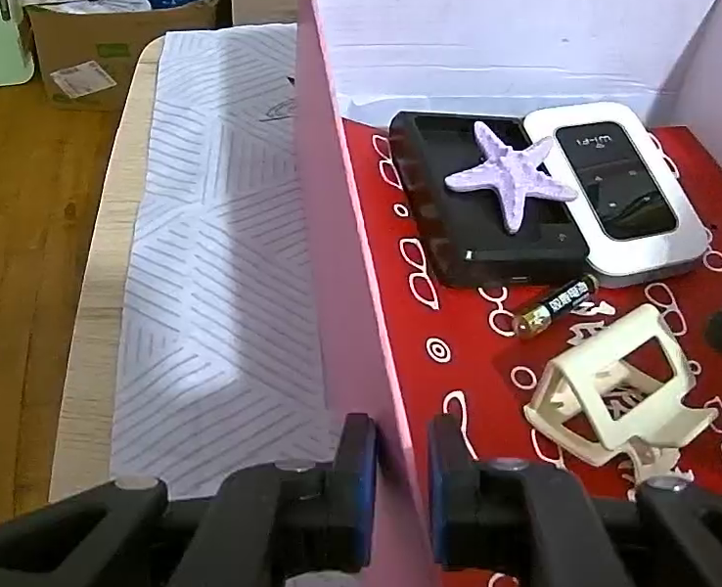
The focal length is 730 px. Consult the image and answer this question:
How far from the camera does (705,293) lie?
295 mm

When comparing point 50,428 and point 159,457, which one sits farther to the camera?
point 50,428

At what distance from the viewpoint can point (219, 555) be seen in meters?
0.075

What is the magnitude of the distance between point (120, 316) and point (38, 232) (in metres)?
0.985

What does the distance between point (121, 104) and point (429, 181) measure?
46.07 inches

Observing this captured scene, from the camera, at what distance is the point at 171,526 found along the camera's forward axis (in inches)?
3.32

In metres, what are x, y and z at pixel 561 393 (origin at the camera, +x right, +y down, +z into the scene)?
(0.066, 0.034, 0.238)

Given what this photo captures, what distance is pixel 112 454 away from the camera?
0.845ft

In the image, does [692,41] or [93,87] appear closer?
[692,41]

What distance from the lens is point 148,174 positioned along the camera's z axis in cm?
33.6

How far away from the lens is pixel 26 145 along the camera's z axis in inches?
50.19

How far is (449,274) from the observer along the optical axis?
278mm

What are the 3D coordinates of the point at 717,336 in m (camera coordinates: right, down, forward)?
(0.118, 0.015, 0.224)

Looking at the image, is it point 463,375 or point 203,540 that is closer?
point 203,540

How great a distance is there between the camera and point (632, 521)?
0.089 metres

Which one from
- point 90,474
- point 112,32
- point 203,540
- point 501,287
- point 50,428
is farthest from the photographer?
point 112,32

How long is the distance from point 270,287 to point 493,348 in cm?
9.5

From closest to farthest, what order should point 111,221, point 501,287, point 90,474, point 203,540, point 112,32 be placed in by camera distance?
point 203,540
point 90,474
point 501,287
point 111,221
point 112,32

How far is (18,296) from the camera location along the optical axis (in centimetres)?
109.2

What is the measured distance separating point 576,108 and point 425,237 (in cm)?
11.5

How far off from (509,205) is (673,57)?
0.136 m

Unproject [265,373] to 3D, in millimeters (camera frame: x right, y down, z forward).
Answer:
(-36, 30, 280)

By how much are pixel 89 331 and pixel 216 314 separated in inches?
2.18
